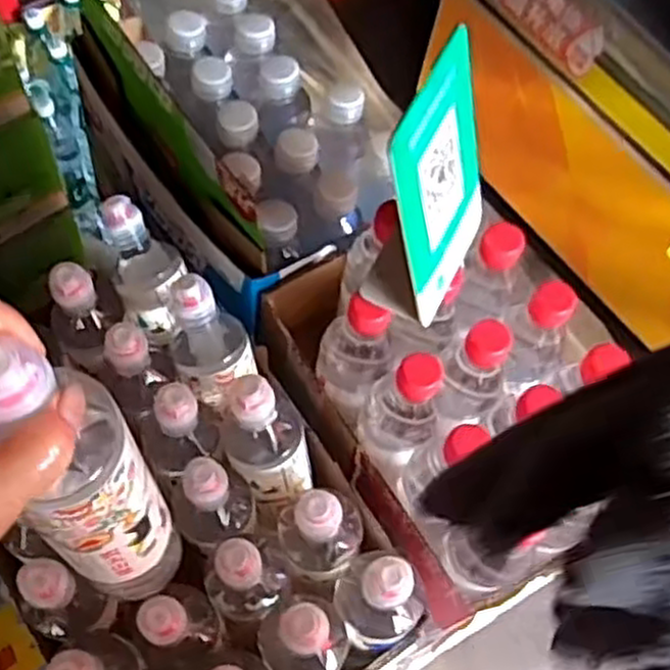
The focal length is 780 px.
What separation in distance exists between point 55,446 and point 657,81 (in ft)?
4.90

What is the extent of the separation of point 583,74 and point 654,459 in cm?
146.2

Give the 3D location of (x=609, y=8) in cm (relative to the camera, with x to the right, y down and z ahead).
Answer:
(48.0, -55.9, 159.6)

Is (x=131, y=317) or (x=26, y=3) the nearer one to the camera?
(x=131, y=317)

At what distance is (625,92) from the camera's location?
151.5cm

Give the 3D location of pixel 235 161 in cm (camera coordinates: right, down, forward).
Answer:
(-9.7, -15.2, 76.5)

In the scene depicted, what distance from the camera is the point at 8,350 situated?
280 mm

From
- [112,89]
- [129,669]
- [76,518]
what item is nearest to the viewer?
[76,518]

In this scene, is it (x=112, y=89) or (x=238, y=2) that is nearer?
(x=112, y=89)

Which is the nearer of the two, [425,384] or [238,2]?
[425,384]

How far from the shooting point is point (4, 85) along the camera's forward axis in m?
1.29

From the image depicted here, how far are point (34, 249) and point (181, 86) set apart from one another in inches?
31.10

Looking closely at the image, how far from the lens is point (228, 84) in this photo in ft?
2.80

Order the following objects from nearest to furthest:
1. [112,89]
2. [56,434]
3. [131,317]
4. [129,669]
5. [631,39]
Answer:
[56,434], [129,669], [131,317], [112,89], [631,39]

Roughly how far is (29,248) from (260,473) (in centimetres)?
110.3

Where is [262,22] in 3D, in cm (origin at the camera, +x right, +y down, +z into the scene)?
(-8.1, -30.8, 87.8)

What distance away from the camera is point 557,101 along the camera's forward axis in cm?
162.7

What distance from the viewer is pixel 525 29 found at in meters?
1.60

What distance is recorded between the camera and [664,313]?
5.146 ft

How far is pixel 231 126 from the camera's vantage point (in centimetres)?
80.9

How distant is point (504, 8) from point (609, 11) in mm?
185

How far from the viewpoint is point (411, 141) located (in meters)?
0.49

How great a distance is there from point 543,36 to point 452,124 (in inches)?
44.65
